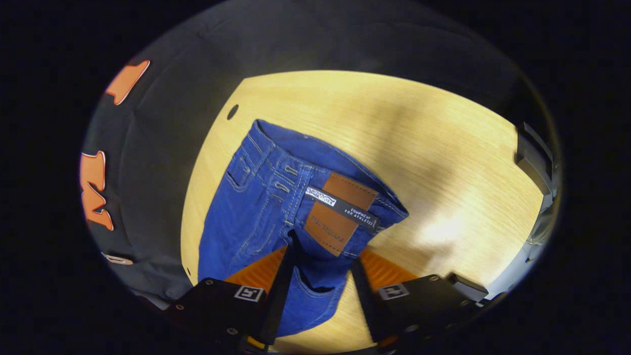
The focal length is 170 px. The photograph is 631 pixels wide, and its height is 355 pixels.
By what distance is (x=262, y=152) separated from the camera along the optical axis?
8.96 inches

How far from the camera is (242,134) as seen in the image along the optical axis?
12.31 inches

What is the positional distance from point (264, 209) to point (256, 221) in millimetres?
24

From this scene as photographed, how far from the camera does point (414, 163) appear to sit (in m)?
0.13

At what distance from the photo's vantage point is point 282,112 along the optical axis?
0.835ft

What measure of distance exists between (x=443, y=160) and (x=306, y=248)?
16.1cm

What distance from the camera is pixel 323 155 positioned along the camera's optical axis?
0.564 ft

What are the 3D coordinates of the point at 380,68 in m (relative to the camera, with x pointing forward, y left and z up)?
(0.491, -0.274, 0.528)

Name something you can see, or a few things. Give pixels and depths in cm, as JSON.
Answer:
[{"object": "wooden table", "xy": [421, 145], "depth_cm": 12.9}]

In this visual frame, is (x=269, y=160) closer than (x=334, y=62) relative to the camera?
Yes

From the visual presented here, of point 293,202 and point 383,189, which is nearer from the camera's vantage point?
point 383,189

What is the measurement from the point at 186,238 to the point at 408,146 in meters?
0.80

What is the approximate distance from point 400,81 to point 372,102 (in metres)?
0.06

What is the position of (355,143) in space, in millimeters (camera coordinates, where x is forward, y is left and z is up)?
(169, -44, 42)

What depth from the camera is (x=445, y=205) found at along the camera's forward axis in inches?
4.12

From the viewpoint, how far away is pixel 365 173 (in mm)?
142

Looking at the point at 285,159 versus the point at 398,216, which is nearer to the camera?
the point at 398,216

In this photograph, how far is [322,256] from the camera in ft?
0.42
